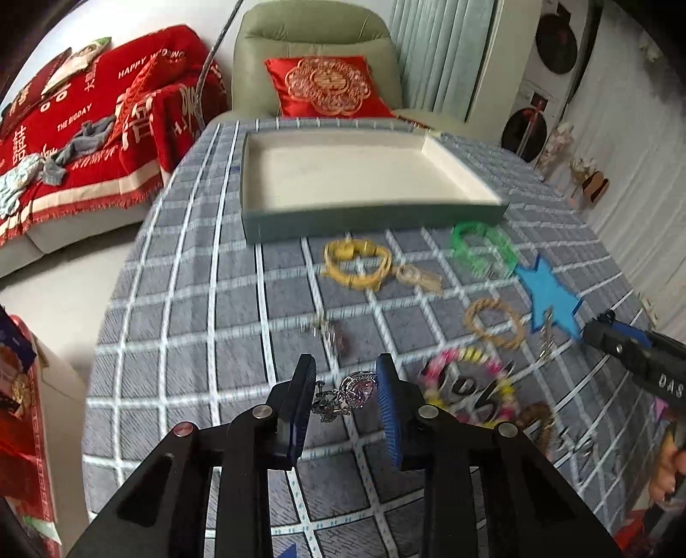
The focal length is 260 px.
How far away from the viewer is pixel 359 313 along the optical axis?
18.6 cm

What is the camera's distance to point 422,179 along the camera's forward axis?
320mm

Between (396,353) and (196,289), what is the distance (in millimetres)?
157

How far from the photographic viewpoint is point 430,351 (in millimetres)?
173

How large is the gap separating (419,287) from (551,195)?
48.5 centimetres

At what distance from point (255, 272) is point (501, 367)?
0.201m

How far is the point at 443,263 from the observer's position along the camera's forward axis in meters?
0.229

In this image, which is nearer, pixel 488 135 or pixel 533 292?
pixel 533 292

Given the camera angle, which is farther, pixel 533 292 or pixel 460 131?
pixel 460 131

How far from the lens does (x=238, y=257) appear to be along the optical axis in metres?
0.205

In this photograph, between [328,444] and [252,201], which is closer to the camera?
[328,444]

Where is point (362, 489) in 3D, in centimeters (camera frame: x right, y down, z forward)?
(0.9, 10.7, 11.6)

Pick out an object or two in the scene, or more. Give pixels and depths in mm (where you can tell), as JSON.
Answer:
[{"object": "silver brooch", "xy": [347, 397], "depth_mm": 121}, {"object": "green bangle", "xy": [482, 249]}, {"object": "pink-and-yellow bead bracelet", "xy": [469, 381]}, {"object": "tray", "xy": [373, 219], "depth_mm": 224}, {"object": "small metal charm", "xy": [326, 330], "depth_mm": 174}, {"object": "checked cloth", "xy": [193, 343], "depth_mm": 157}]

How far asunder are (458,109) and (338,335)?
1226mm

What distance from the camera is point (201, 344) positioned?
15.8cm

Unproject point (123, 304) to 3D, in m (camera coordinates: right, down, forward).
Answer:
(-0.185, 0.009, 0.163)

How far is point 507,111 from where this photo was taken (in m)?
0.906

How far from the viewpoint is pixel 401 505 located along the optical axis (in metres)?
0.111
